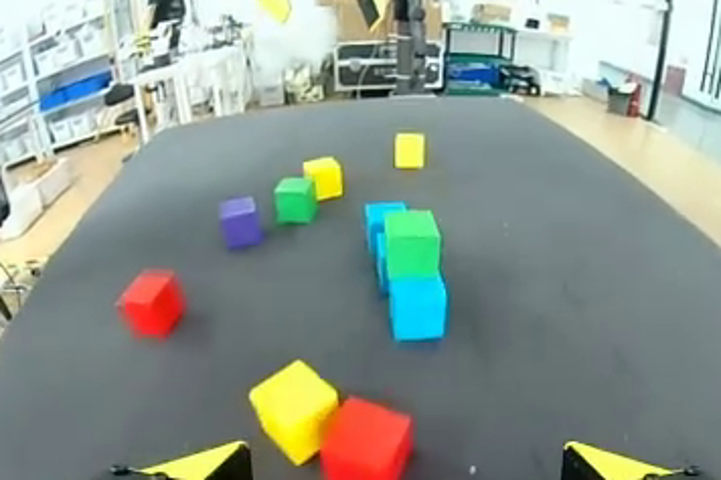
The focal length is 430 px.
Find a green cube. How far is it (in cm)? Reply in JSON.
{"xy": [412, 231], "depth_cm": 23.6}
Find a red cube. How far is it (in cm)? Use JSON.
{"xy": [371, 436], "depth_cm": 16.7}
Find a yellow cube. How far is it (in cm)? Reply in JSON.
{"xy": [294, 404], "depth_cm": 17.7}
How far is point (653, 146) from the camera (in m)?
3.047
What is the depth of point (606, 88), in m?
4.001
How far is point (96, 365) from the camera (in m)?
0.220
